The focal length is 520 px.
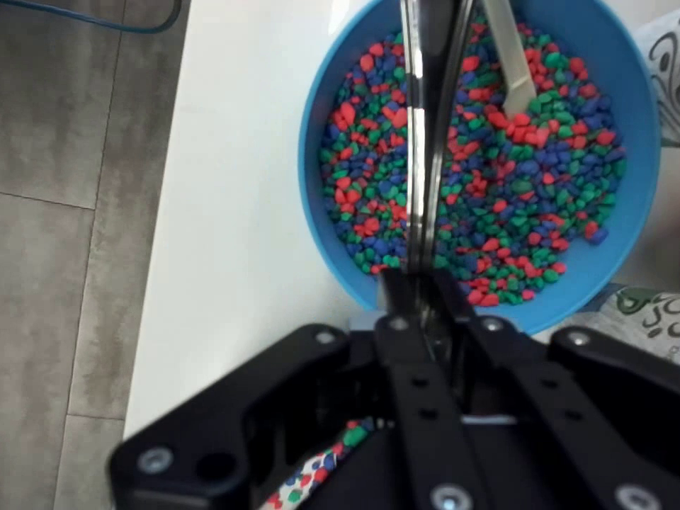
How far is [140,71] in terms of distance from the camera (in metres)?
1.024

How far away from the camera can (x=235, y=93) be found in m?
0.273

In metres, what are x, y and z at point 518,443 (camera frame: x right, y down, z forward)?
(0.031, 0.033, 0.092)

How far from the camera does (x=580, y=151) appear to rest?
10.31 inches

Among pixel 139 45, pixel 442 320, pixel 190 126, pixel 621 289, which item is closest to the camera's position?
pixel 442 320

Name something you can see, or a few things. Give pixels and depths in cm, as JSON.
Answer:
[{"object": "silver spoon", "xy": [418, 152], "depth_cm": 15.5}]

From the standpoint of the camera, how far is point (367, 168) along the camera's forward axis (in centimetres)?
26.1

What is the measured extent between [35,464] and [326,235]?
1183 millimetres

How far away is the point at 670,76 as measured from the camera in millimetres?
235

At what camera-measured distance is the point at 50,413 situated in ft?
3.592

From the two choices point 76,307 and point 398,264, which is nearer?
point 398,264

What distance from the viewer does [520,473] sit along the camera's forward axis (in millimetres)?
85

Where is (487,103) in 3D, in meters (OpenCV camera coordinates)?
(0.073, -0.076, 0.262)

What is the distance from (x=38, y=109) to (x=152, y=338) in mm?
923

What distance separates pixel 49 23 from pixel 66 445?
87.4cm

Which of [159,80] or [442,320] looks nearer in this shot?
[442,320]

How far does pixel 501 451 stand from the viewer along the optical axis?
0.090m

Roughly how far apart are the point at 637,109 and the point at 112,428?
117.6 cm
